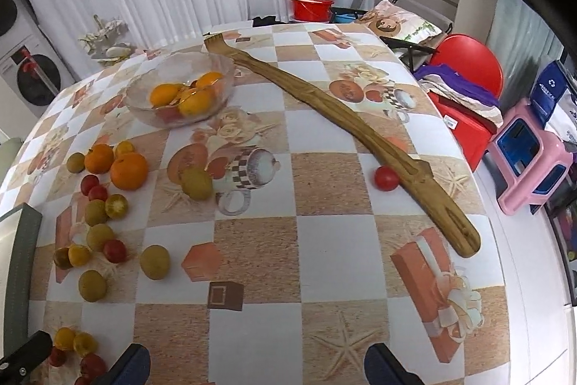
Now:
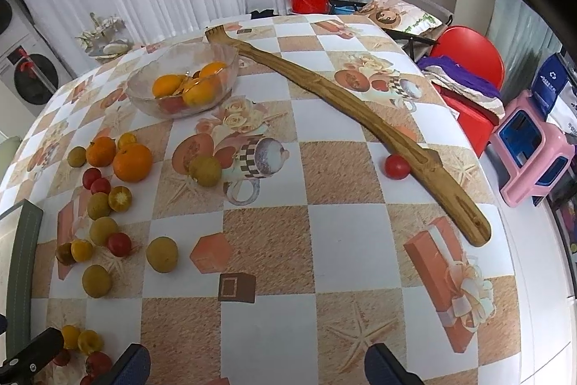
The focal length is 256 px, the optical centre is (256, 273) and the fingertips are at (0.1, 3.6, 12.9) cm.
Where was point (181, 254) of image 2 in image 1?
[172, 262]
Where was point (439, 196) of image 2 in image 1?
[428, 208]
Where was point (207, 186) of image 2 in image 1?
[197, 198]
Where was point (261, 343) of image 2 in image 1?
[248, 350]
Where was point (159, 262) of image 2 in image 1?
[152, 269]
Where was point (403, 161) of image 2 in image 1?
[392, 172]
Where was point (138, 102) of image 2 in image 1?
[135, 110]
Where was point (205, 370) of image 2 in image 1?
[194, 374]
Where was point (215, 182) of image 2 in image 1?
[206, 194]
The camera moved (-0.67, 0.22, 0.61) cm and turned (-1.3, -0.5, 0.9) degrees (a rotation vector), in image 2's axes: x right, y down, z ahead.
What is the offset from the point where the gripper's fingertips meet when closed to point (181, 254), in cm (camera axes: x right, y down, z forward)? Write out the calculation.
In image 1: (172, 262)
Lens distortion: small
With the camera's turn undone = (172, 262) rotated by (1.3, 0.5, -0.9) degrees = (174, 258)
Parallax in x = 174 - 181 = -7 px, too small to triangulate
Estimated depth ~ 18.7 cm
Right of the camera ~ -5.7 cm
Down from the camera ~ -1.5 cm
Offset = (right, down, depth) - fingertips = (-5.7, -1.5, 18.7) - (0.1, 3.6, 12.9) = (-5.8, -5.1, 5.8) cm
Between the fingers? no
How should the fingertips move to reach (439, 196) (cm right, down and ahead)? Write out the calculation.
In image 1: (428, 208)
Lens distortion: too large to triangulate
Estimated depth ~ 15.6 cm
Right of the camera ~ 14.4 cm
Down from the camera ~ -6.0 cm
Offset = (right, down, depth) - fingertips = (14.4, -6.0, 15.6) - (0.1, 3.6, 12.9) = (14.3, -9.6, 2.7) cm
Between the fingers? no
